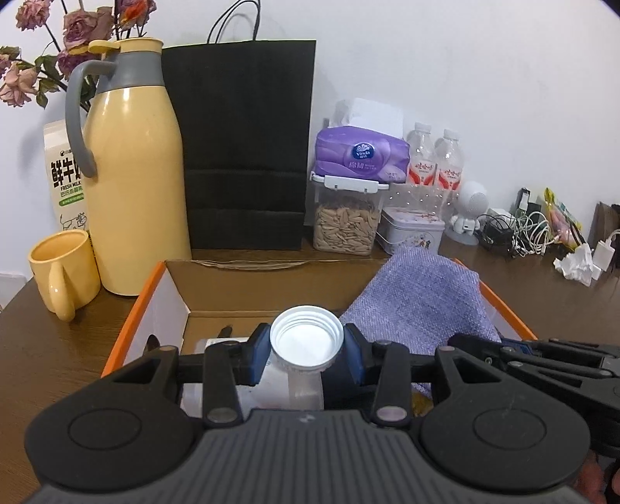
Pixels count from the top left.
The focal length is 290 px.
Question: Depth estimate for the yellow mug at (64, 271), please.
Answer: Somewhere near 243 mm.

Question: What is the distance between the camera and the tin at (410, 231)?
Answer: The camera is 453 mm from the tin at (410, 231).

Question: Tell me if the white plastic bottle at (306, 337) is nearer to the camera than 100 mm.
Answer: No.

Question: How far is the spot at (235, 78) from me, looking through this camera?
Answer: Approximately 343 mm.

